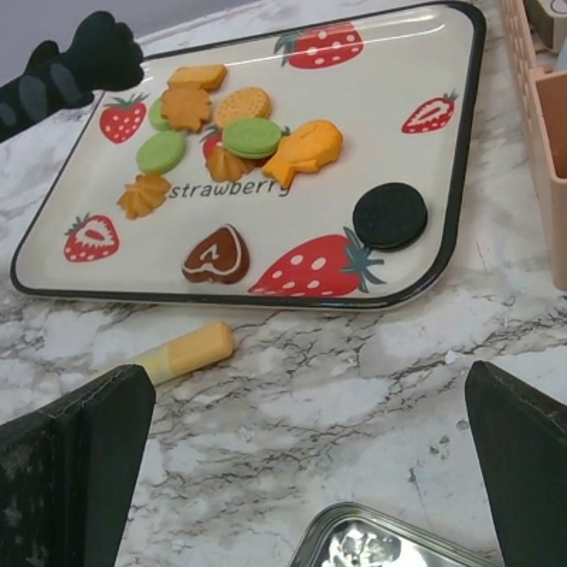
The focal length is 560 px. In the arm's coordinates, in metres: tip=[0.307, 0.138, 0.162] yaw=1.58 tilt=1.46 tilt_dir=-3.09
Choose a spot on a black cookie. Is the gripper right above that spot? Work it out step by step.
Black cookie: at (391, 213)
Where the gripper would land: (423, 506)
Offset right in the picture ≈ 0.003 m
Offset up in the picture ≈ 0.167 m
Picture right, in the arm's axes = (cos(yaw), sin(yaw)) = (cos(1.58), sin(1.58)) = (-0.009, 1.000)
Picture up, in the arm's axes = (-sin(yaw), cos(yaw)) = (-1.000, -0.009)
Move = offset right × picture right + offset up × picture up = 0.003 × (-0.009, 1.000) + 0.167 × (-1.000, -0.009) = (-0.167, 0.001) m
Target = tip + move = (0.307, 0.138) + (-0.167, 0.001) = (0.140, 0.139) m
Distance to move = √((-0.167)² + 0.001²) = 0.167 m
Lined up (within 0.02 m)? 0.167 ≥ 0.02, so no
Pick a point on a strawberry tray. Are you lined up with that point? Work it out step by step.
Strawberry tray: at (391, 75)
Where the gripper would land: (423, 506)
Offset right in the picture ≈ 0.012 m (measured in the arm's xy plane; from this camera angle, the point appears left of the landing spot)
Offset up in the picture ≈ 0.308 m
Picture right, in the arm's axes = (cos(yaw), sin(yaw)) = (cos(1.58), sin(1.58)) = (-0.009, 1.000)
Picture up, in the arm's axes = (-sin(yaw), cos(yaw)) = (-1.000, -0.009)
Move = offset right × picture right + offset up × picture up = 0.012 × (-0.009, 1.000) + 0.308 × (-1.000, -0.009) = (-0.308, 0.009) m
Target = tip + move = (0.307, 0.138) + (-0.308, 0.009) = (-0.001, 0.147) m
Distance to move = √((-0.308)² + 0.009²) = 0.308 m
Lined up (within 0.02 m)? 0.308 ≥ 0.02, so no
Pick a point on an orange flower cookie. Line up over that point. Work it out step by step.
Orange flower cookie: at (145, 194)
Where the gripper would land: (423, 506)
Offset right in the picture ≈ -0.192 m
Offset up in the picture ≈ 0.252 m
Picture right, in the arm's axes = (cos(yaw), sin(yaw)) = (cos(1.58), sin(1.58)) = (-0.009, 1.000)
Picture up, in the arm's axes = (-sin(yaw), cos(yaw)) = (-1.000, -0.009)
Move = offset right × picture right + offset up × picture up = -0.192 × (-0.009, 1.000) + 0.252 × (-1.000, -0.009) = (-0.250, -0.194) m
Target = tip + move = (0.307, 0.138) + (-0.250, -0.194) = (0.057, -0.056) m
Distance to move = √((-0.250)² + (-0.194)²) = 0.316 m
Lined up to begin with (within 0.02 m)? 0.316 ≥ 0.02, so no
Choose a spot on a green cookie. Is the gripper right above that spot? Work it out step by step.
Green cookie: at (160, 152)
Where the gripper would land: (423, 506)
Offset right in the picture ≈ -0.183 m
Offset up in the picture ≈ 0.295 m
Picture right, in the arm's axes = (cos(yaw), sin(yaw)) = (cos(1.58), sin(1.58)) = (-0.009, 1.000)
Picture up, in the arm's axes = (-sin(yaw), cos(yaw)) = (-1.000, -0.009)
Move = offset right × picture right + offset up × picture up = -0.183 × (-0.009, 1.000) + 0.295 × (-1.000, -0.009) = (-0.293, -0.186) m
Target = tip + move = (0.307, 0.138) + (-0.293, -0.186) = (0.014, -0.048) m
Distance to move = √((-0.293)² + (-0.186)²) = 0.347 m
Lined up (within 0.02 m)? 0.347 ≥ 0.02, so no
